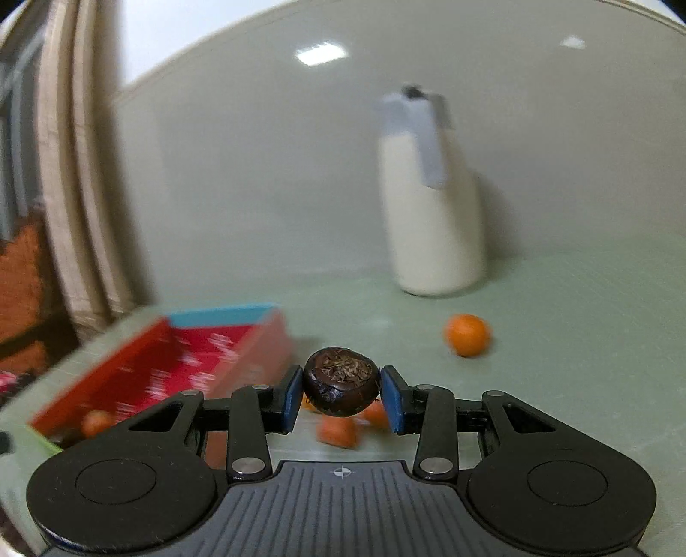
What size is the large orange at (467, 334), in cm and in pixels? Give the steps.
Physical size: about 3.7 cm
Edges: (467, 314), (467, 357)
Apparent size = 357 - 314 = 43 px
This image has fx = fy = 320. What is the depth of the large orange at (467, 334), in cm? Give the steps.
Depth = focal length * physical size / apparent size = 320 * 3.7 / 43 = 27.5 cm
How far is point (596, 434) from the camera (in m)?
0.141
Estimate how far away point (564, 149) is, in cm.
41.1
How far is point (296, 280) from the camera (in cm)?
60.7
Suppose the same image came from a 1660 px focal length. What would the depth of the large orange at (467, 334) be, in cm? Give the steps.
Depth = focal length * physical size / apparent size = 1660 * 3.7 / 43 = 142.8 cm
